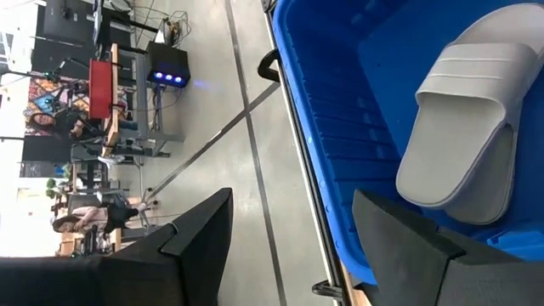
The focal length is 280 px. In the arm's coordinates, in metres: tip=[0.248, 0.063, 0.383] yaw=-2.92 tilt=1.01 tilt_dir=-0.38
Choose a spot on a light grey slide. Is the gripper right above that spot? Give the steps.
Light grey slide: pixel (456, 169)
Spot straight below the gripper: (528, 197)
Error right in the picture ≈ -0.047 m
Error up in the picture ≈ 0.034 m
Picture right, in the arm's axes = (cos(yaw), sin(yaw)) = (cos(-2.92), sin(-2.92)) = (-0.976, -0.220)
Picture up, in the arm's axes = (-sin(yaw), cos(yaw)) = (0.220, -0.976)
Move = error right × picture right + error up × picture up = -0.047 × (-0.976, -0.220) + 0.034 × (0.220, -0.976) = (0.053, -0.023) m
Target = tip + move = (0.248, 0.063) + (0.053, -0.023) = (0.301, 0.040) m
Distance to move = √(0.053² + (-0.023)²) = 0.058 m
Lined up (within 0.02 m)? 0.058 ≥ 0.02, so no
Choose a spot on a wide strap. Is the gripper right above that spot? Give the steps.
Wide strap: pixel (478, 70)
Spot straight below the gripper: (528, 197)
Error right in the picture ≈ -0.009 m
Error up in the picture ≈ 0.141 m
Picture right, in the arm's axes = (cos(yaw), sin(yaw)) = (cos(-2.92), sin(-2.92)) = (-0.976, -0.220)
Picture up, in the arm's axes = (-sin(yaw), cos(yaw)) = (0.220, -0.976)
Move = error right × picture right + error up × picture up = -0.009 × (-0.976, -0.220) + 0.141 × (0.220, -0.976) = (0.040, -0.136) m
Target = tip + move = (0.248, 0.063) + (0.040, -0.136) = (0.288, -0.073) m
Distance to move = √(0.040² + (-0.136)²) = 0.142 m
Lined up (within 0.02 m)? 0.142 ≥ 0.02, so no
